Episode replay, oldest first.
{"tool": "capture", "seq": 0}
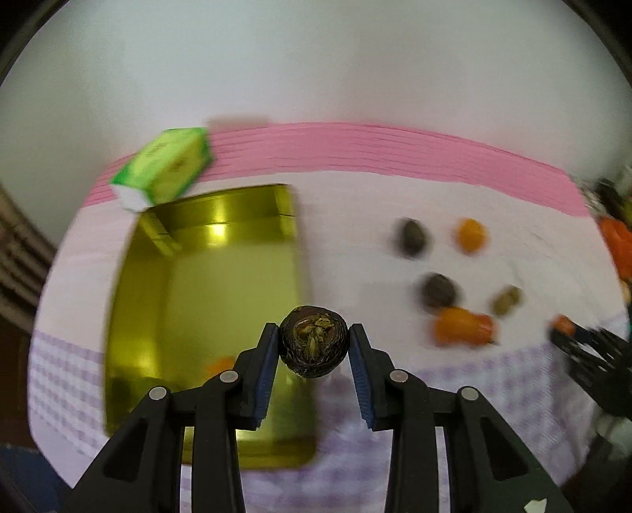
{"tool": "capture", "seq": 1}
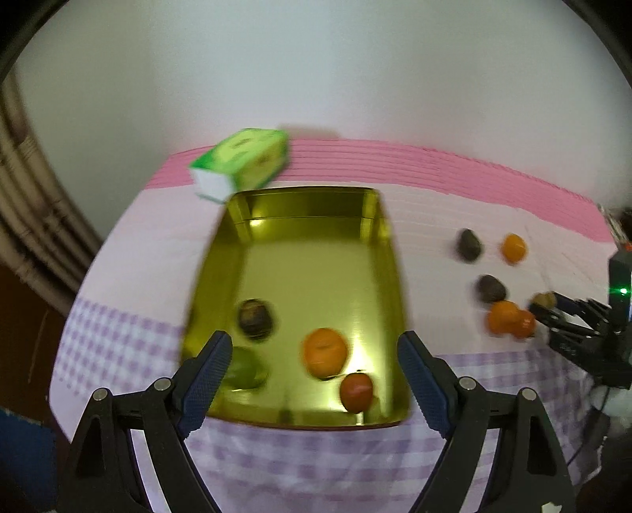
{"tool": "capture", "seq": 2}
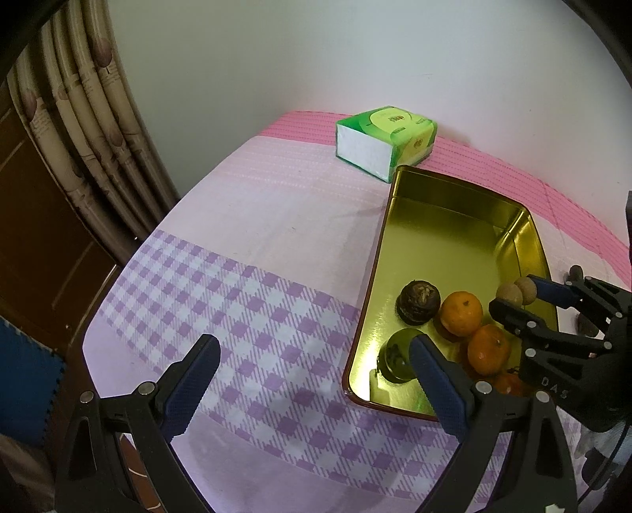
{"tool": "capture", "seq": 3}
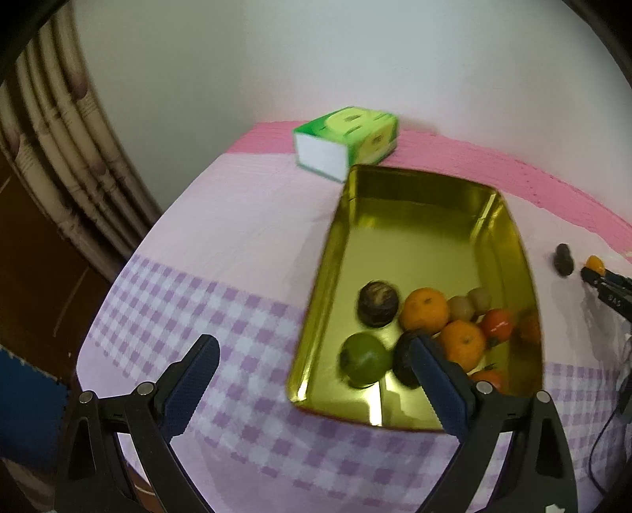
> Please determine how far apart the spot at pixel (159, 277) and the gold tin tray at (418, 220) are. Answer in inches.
12.0 inches
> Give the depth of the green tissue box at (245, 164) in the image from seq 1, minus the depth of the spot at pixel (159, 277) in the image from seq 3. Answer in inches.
1.7 inches
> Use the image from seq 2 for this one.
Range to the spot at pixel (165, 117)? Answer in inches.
23.9 inches
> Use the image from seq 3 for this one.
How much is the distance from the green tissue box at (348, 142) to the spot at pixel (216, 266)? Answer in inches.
8.0 inches
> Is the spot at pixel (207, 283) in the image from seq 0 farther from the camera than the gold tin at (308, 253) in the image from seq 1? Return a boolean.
False
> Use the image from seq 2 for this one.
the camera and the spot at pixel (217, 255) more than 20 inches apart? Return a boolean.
False
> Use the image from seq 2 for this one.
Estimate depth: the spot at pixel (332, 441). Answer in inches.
5.6 inches
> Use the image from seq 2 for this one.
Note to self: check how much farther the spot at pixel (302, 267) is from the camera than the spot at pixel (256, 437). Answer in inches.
3.2 inches
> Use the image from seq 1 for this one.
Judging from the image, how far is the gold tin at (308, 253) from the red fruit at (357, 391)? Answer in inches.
6.2 inches
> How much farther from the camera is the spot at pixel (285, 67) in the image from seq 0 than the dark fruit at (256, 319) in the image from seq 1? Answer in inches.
3.0 inches
